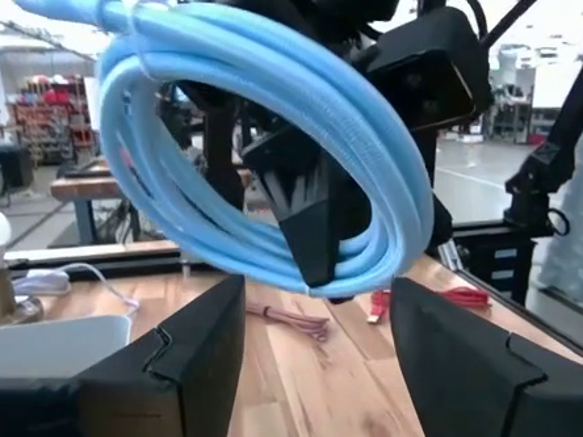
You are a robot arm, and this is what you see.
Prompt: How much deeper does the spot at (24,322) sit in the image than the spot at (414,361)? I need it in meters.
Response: 0.440

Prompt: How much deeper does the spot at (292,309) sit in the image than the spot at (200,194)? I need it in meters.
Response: 0.399

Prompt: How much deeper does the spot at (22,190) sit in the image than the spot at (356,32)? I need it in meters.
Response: 4.856

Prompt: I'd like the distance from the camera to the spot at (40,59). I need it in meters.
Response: 4.826

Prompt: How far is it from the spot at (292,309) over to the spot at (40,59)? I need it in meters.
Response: 5.505

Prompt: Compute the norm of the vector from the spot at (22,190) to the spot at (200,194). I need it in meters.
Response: 5.929

